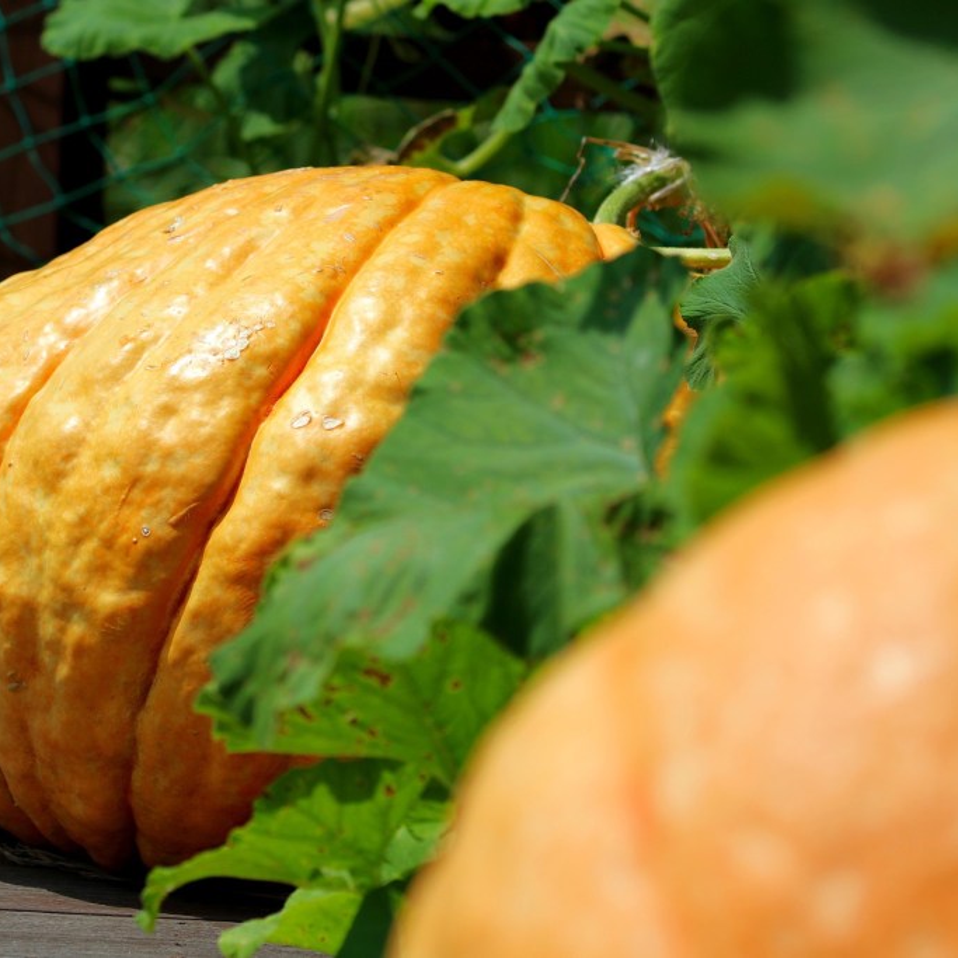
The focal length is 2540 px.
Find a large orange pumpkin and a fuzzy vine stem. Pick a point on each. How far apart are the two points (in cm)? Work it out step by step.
Large orange pumpkin: pixel (149, 477), depth ~ 121.9 cm
Fuzzy vine stem: pixel (644, 195), depth ~ 144.1 cm
Difference in the image plane ~ 31.5 cm
Depth difference = 144.1 - 121.9 = 22.2 cm
Straight-line distance = sqrt(difference in the image plane**2 + depth difference**2) = sqrt(31.5**2 + 22.2**2) = 38.5 cm
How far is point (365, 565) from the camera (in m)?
0.79
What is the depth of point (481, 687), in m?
0.90
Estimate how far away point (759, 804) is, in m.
0.69
